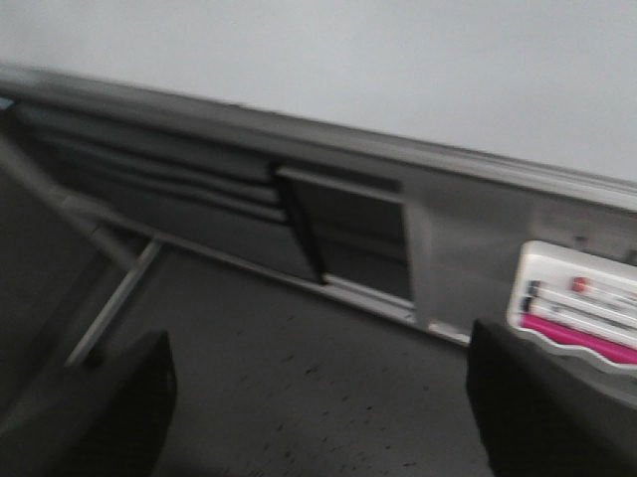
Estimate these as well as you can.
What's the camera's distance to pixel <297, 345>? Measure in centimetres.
114.4 centimetres.
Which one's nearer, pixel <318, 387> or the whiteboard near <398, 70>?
The whiteboard near <398, 70>.
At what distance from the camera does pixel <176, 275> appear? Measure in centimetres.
130.4 centimetres.
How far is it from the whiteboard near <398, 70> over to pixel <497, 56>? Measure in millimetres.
62 millimetres.
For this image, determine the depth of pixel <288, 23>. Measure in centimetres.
34.5 centimetres.
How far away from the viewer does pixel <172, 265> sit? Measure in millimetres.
1322 millimetres.
